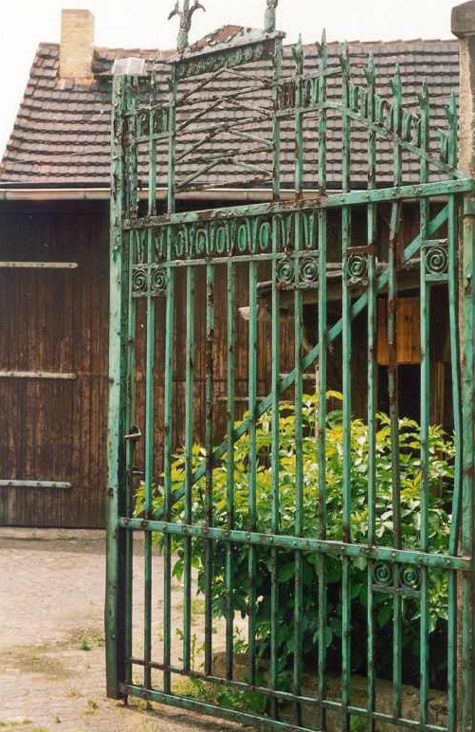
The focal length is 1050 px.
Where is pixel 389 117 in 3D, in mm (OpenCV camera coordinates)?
(617, -1012, 4273)

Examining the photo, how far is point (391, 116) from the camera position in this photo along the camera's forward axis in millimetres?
4273

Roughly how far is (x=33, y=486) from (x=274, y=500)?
699 cm

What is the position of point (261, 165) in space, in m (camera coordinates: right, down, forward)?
(0.26, -2.18, 11.43)

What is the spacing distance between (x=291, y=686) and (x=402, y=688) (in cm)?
53

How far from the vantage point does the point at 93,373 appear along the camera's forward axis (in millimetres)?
11086

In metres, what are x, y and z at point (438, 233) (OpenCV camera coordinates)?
(2.05, -1.35, 10.71)

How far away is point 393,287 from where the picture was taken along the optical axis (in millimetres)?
4277

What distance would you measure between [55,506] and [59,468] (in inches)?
15.9

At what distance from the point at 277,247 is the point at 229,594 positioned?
1.59 m

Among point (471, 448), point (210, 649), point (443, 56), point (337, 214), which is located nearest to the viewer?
point (471, 448)

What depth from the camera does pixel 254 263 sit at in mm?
4786

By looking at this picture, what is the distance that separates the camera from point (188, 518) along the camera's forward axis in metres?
5.00

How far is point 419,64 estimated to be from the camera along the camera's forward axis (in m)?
12.3

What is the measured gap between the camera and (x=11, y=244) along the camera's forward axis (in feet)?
36.9

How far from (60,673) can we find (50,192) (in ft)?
19.9

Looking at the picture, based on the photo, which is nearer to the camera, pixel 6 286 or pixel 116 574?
pixel 116 574

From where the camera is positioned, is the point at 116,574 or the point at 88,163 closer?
the point at 116,574

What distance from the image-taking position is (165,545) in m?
5.17

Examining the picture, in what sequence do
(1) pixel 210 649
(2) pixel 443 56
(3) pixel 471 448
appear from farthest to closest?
(2) pixel 443 56 > (1) pixel 210 649 > (3) pixel 471 448

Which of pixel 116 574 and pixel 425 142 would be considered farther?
pixel 116 574

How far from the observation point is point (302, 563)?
186 inches

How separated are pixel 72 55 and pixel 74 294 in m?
3.50
